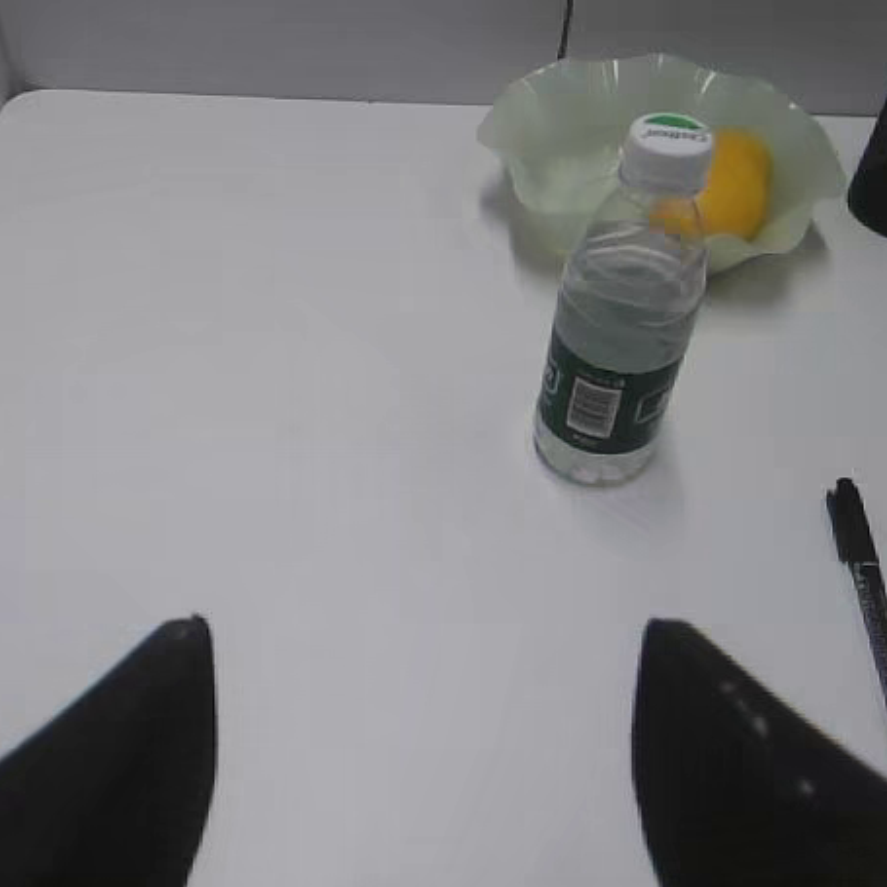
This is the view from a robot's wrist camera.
Which border of the frame, left or right, lies nearest the bottle at pixel (636,273)?
=> right
In the camera image, which side of the bottle at pixel (636,273), right or left, is the one farther from the gripper?
=> right
